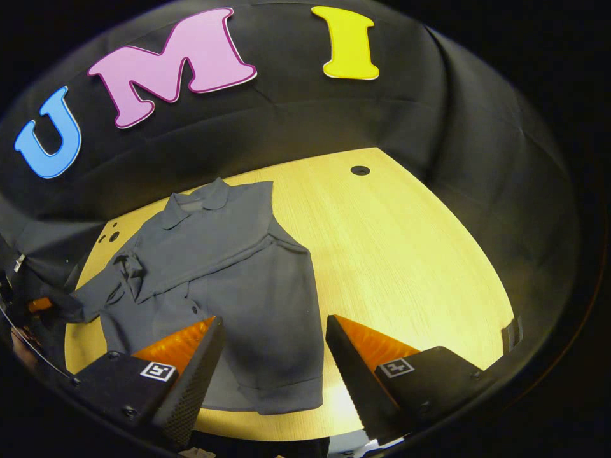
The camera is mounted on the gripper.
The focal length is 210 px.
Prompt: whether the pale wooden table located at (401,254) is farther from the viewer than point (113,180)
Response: No

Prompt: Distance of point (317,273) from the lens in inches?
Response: ~13.5in

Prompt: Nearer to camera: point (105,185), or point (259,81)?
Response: Point (259,81)

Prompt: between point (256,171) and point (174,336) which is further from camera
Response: Point (256,171)

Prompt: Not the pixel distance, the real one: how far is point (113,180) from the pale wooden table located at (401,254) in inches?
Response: ~32.0in

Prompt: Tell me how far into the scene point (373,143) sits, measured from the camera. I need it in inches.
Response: ~24.5in

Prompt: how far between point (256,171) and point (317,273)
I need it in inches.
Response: ~17.3in

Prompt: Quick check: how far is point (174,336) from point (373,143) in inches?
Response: ~29.4in

